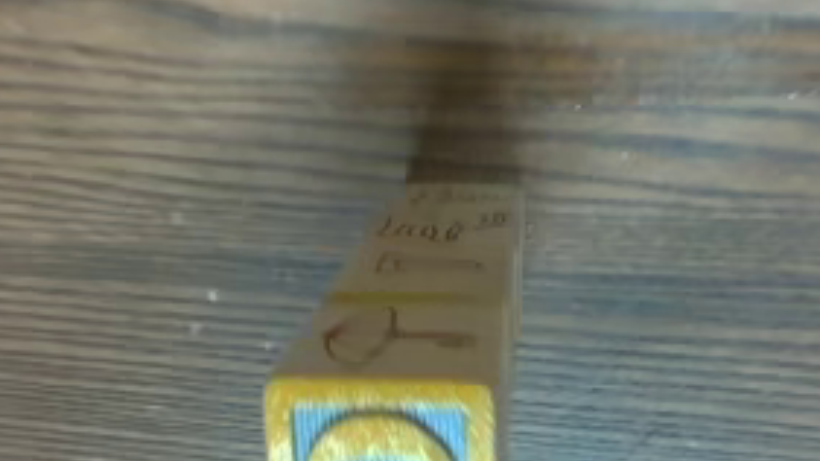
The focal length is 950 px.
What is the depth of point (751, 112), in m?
0.224
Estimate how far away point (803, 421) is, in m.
0.235
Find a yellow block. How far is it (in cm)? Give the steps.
Position in the image: (389, 383)
Edge pixels: (273, 379), (506, 391)
Apparent span = sqrt((506 - 273)^2 + (391 - 379)^2) = 233 px
Physical span ≈ 3.0 cm
Distance from the camera = focal length * physical span / apparent span = 950 * 3.0 / 233 = 12.2 cm
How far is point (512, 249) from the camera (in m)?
0.175
